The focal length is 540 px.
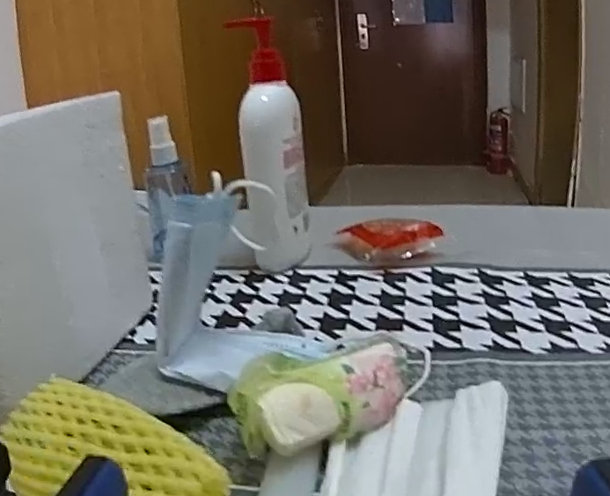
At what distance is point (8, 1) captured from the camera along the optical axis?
1.41 meters

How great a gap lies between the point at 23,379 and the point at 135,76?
1389 millimetres

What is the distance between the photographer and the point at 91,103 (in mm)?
315

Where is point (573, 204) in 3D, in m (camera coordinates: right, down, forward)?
(1.076, -0.195, 1.989)

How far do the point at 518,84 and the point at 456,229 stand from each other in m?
3.13

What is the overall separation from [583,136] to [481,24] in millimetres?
1942

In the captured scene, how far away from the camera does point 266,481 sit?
0.689 ft

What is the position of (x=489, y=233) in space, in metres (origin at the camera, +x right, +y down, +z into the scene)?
(0.167, -0.016, 0.472)

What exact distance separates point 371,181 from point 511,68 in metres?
1.26

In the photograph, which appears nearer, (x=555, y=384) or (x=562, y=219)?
(x=555, y=384)

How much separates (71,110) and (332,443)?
238 mm

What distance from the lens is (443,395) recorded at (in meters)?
0.26

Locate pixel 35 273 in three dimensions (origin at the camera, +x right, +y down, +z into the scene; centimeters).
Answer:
(-14.8, 1.1, 26.9)

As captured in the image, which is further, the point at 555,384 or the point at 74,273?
the point at 74,273

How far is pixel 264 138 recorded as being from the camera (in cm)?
39.6

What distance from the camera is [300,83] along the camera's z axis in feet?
8.97

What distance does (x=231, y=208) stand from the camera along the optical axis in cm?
27.8

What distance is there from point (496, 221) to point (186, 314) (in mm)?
340

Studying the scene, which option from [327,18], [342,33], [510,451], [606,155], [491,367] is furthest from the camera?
[342,33]

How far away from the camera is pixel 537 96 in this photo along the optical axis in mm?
2602

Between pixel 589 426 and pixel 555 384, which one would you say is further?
pixel 555 384

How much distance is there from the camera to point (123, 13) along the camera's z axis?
1405 mm

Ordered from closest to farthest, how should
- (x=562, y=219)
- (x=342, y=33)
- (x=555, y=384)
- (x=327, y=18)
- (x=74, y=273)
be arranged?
1. (x=555, y=384)
2. (x=74, y=273)
3. (x=562, y=219)
4. (x=327, y=18)
5. (x=342, y=33)
